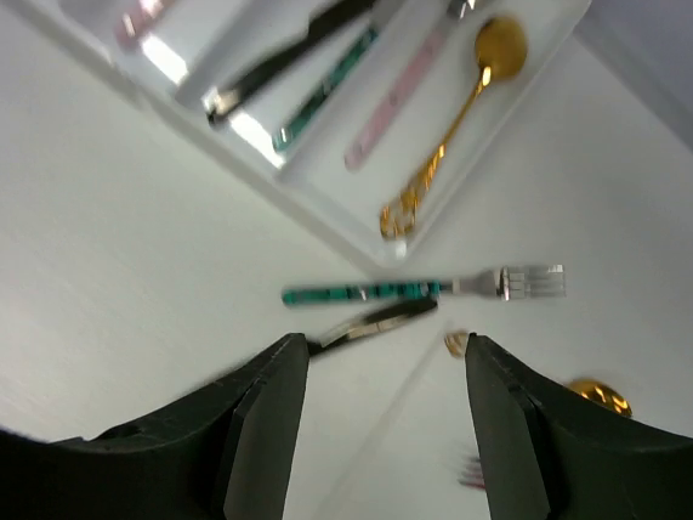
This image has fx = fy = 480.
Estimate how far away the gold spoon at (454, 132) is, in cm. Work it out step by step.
Real size: about 18.4 cm
Edge pixels: (397, 239), (515, 21)
Size in the image = sqrt((515 - 397)^2 + (239 - 21)^2) = 248 px
Depth = focal length * real size / size in the image = 480 * 18.4 / 248 = 35.6 cm
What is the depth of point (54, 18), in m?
0.304
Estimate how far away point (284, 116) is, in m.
0.333
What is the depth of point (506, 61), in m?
0.352
